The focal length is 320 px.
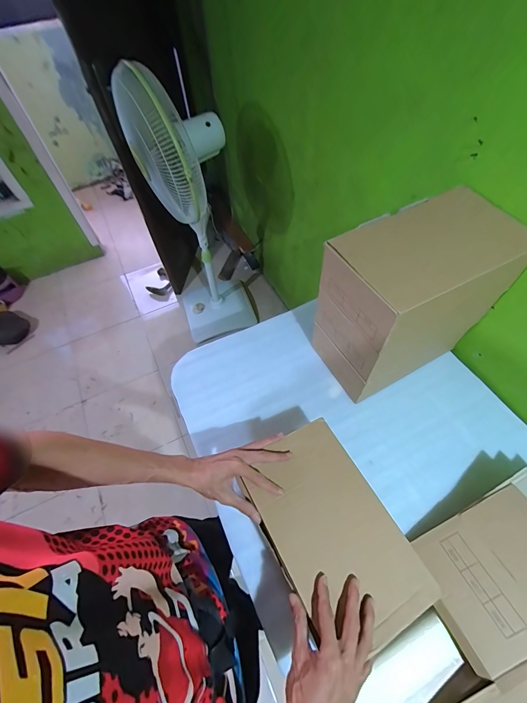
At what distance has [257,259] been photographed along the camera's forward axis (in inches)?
83.51

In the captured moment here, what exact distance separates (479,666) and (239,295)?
1.796m

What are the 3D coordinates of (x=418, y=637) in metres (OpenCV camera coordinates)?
(0.266, 0.490, 0.545)

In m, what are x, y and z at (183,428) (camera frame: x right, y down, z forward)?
(-0.415, 0.400, 1.644)

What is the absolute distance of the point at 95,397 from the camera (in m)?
1.708

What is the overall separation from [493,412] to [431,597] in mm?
445

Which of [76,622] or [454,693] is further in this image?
[454,693]

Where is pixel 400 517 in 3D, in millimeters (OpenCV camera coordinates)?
(273, 331, 633)

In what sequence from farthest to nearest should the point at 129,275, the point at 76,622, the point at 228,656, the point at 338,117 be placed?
the point at 129,275 → the point at 338,117 → the point at 228,656 → the point at 76,622

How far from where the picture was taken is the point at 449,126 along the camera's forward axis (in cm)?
62.9

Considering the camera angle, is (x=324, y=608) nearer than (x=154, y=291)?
Yes

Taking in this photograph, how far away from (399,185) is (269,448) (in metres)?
0.703

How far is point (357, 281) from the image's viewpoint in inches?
20.84

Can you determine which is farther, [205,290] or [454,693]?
[205,290]

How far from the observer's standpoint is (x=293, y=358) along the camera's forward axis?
829 mm

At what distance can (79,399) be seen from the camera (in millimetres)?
1721

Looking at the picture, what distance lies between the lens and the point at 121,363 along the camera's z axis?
184.8cm

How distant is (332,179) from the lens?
1.032 meters

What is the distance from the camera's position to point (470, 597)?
523 millimetres

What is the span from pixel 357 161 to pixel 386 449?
2.482ft

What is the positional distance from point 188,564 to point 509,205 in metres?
0.818

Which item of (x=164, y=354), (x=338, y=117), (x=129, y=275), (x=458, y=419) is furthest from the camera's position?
(x=129, y=275)

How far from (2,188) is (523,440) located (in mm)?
2866
